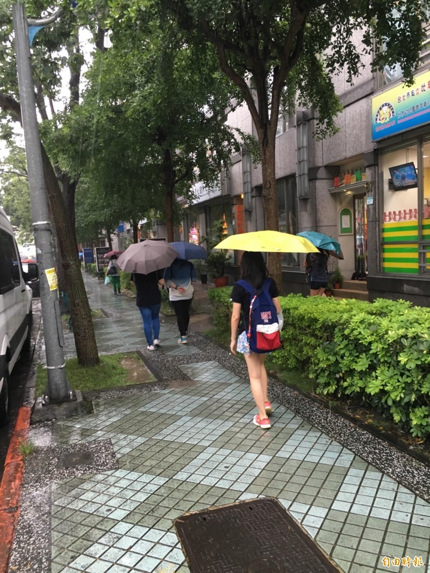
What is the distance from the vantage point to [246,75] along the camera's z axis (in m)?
9.66

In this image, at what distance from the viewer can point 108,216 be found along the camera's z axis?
18.8 metres

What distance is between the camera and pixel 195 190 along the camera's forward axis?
2069 cm

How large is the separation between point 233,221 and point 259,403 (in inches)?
546

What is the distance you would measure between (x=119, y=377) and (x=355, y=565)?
450 cm

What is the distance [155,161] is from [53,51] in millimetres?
4884

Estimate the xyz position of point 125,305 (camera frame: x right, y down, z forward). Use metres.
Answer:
(-3.13, 0.65, 15.48)

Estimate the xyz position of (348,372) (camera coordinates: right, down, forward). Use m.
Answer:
(1.41, 0.91, 4.68)

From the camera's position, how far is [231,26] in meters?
6.77

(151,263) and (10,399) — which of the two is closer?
(10,399)

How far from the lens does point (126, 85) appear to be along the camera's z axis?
10164 mm

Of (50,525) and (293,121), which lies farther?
(293,121)

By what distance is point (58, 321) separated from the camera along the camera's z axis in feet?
17.2

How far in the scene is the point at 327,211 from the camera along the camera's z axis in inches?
464

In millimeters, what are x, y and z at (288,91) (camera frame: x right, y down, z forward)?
(1528, -4027, 9148)

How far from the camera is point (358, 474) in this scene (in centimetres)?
350

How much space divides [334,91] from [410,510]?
297 inches

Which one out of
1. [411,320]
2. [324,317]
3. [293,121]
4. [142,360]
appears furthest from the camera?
[293,121]

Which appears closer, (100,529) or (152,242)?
(100,529)

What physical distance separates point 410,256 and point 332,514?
7111 millimetres

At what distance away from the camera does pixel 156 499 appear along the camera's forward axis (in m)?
3.33

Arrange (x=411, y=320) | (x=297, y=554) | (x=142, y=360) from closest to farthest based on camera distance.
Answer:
(x=297, y=554)
(x=411, y=320)
(x=142, y=360)

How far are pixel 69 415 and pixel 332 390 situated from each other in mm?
2974
